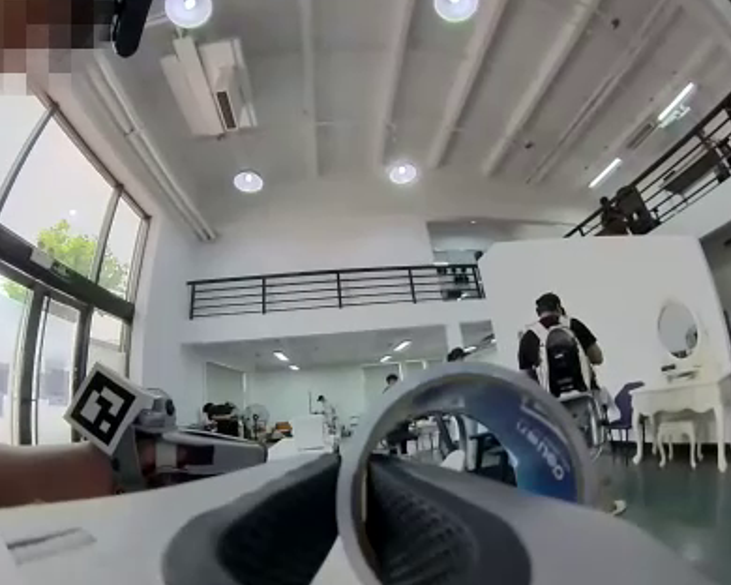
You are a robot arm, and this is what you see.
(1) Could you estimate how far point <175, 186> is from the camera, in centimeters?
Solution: 441.4 centimeters.
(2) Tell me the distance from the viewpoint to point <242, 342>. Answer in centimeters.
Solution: 536.2 centimeters.
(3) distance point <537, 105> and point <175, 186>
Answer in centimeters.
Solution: 763.4 centimeters.
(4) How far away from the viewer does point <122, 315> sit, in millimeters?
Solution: 3701 millimeters.
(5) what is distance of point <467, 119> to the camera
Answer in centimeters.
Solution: 585.1 centimeters.
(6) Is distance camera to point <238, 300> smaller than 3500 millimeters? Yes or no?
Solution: No.
